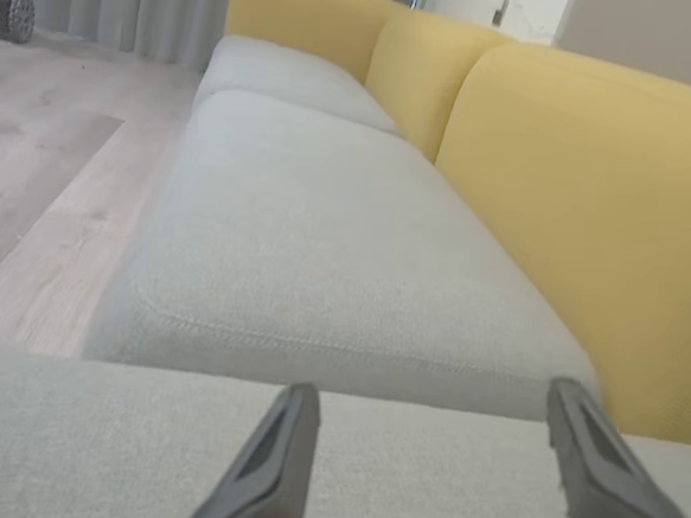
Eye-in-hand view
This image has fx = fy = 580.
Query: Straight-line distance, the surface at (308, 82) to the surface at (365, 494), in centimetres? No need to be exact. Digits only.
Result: 171
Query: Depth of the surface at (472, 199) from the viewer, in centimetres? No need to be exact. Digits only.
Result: 128
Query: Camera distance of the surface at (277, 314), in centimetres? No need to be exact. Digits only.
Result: 57
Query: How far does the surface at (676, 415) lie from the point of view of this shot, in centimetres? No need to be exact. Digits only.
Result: 61
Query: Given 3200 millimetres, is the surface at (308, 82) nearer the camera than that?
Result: Yes
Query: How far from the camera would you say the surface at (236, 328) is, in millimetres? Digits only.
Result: 548
